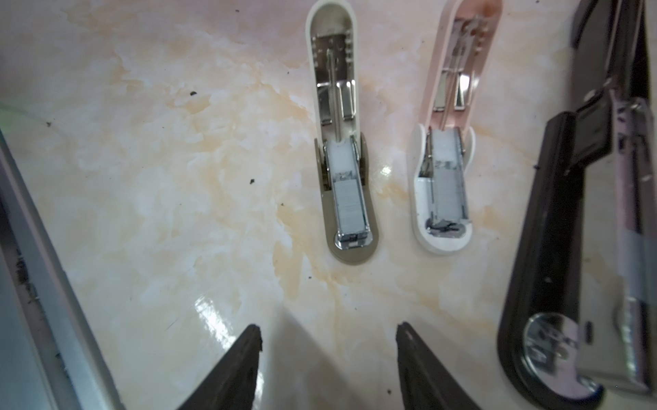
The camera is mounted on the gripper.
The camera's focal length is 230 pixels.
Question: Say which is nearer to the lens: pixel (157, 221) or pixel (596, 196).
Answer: Pixel (596, 196).

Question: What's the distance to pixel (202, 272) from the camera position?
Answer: About 124 millimetres.

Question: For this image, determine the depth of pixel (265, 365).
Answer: About 106 millimetres.

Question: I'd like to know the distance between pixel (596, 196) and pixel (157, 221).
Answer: About 228 millimetres.

